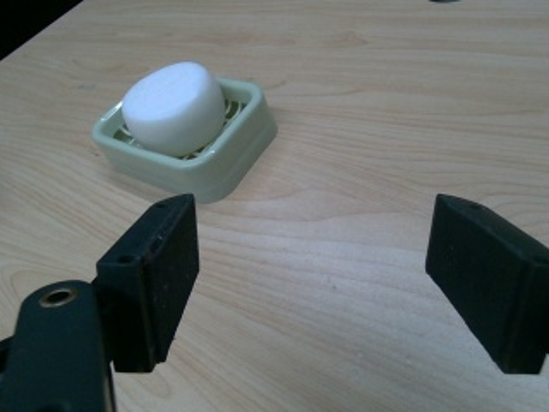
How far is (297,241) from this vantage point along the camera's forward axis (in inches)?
8.14

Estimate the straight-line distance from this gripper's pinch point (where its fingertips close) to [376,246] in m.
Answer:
0.091

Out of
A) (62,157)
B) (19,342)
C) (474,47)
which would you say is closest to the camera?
(19,342)

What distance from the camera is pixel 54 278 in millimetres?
239

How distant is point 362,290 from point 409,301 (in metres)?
0.022

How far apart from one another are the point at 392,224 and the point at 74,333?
168 mm

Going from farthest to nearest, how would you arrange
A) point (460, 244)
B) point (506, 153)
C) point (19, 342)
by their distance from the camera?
point (506, 153), point (460, 244), point (19, 342)

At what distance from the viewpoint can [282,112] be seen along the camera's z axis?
0.922 ft

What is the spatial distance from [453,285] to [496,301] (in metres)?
0.016

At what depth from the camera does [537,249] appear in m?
0.072

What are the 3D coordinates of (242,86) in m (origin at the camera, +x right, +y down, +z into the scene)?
(-0.022, -0.082, 0.257)

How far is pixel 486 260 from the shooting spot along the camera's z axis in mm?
80

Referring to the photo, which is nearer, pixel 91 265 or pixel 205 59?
pixel 91 265

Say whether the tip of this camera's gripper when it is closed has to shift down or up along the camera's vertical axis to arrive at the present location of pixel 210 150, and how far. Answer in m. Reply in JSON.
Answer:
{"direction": "up", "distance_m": 0.042}

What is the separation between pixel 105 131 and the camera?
280mm

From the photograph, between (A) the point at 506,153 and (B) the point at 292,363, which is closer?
(B) the point at 292,363

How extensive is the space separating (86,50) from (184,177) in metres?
0.342

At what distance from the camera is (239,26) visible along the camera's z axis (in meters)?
0.390

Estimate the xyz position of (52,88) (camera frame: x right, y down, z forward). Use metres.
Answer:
(-0.250, -0.132, 0.422)

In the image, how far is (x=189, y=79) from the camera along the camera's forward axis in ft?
0.799

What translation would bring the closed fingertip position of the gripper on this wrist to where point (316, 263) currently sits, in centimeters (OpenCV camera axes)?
(1.1, 2.2, 8.3)

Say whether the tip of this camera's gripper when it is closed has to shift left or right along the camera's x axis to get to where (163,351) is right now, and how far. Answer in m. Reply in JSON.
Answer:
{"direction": "left", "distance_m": 0.034}

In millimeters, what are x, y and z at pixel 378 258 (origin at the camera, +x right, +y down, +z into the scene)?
(53, 27, 188)

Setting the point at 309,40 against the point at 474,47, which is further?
the point at 309,40

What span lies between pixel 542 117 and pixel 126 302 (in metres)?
0.244

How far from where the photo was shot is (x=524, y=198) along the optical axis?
18.6 cm

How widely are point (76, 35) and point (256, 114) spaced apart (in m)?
0.404
